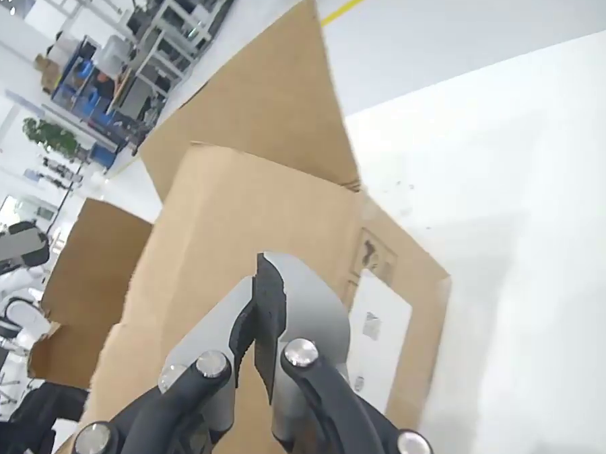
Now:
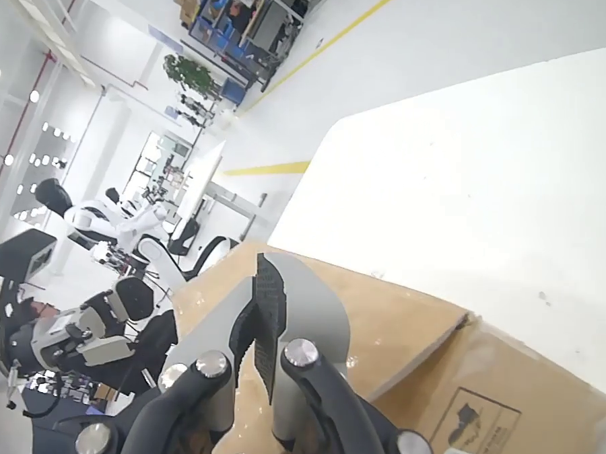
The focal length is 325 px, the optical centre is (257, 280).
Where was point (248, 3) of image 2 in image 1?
[113, 76]
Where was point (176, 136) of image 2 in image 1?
[38, 200]
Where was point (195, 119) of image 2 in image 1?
[60, 182]
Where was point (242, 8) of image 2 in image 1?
[107, 79]
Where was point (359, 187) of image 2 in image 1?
hidden
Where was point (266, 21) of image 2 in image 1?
[132, 93]
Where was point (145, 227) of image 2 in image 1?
[16, 287]
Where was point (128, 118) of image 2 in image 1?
out of view
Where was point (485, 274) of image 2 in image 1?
hidden
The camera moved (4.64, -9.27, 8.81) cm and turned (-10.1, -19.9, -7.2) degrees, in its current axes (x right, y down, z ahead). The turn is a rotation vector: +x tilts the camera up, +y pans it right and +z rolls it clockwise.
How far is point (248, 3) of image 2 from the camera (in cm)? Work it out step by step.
In image 1: (113, 76)
Lens distortion: too large to triangulate
Depth by eye ≈ 413.0 cm
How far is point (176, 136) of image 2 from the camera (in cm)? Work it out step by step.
In image 1: (38, 200)
Lens distortion: small
Without the rotation = (38, 200) rotated by (10.1, 19.9, 7.2) degrees = (181, 134)
Shift in x = 181 − 176 = 5 px, too small to triangulate
Depth by eye ≈ 630.4 cm
